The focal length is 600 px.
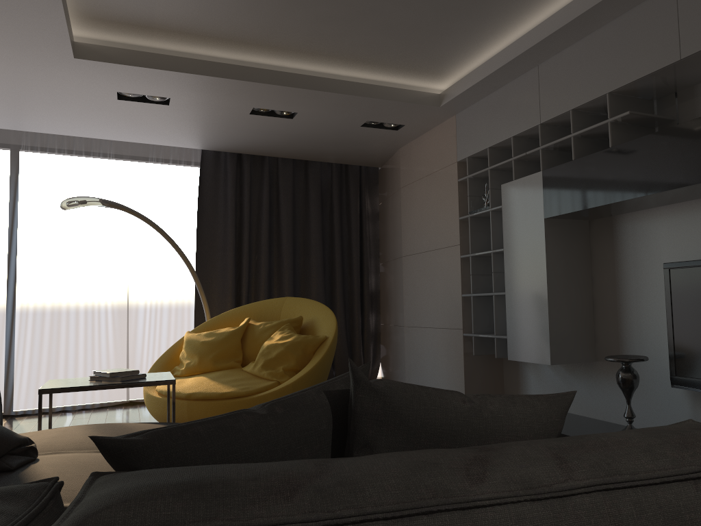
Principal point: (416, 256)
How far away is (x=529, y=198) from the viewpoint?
4.13 metres

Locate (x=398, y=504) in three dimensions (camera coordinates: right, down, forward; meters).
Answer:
(-0.02, 0.31, 0.75)

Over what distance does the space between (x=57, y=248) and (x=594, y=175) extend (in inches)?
195

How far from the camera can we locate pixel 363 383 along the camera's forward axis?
1.04 metres

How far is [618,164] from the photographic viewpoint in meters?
3.38

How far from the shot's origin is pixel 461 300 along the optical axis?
4.97 meters

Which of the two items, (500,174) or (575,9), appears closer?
(575,9)

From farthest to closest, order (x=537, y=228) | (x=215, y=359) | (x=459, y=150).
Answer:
(x=459, y=150), (x=215, y=359), (x=537, y=228)

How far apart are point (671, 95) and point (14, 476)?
354cm

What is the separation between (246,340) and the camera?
464 centimetres

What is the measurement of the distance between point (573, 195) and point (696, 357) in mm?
1173

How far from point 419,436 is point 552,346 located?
3.04 m

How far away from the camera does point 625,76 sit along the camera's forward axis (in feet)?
11.0

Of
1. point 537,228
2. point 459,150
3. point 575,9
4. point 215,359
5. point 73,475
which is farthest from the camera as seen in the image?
point 459,150

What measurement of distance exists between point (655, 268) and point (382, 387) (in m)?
2.99

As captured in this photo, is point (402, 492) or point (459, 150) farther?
point (459, 150)

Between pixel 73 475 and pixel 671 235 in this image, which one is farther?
pixel 671 235

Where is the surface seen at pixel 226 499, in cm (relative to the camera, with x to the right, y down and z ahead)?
(-23, 29, 72)

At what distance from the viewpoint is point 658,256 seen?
3.60 m

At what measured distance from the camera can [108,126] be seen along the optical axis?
515 centimetres

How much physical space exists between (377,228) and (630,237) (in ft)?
12.2

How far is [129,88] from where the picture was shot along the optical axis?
4296 millimetres

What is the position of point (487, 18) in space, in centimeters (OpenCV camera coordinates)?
(44, -150, 377)
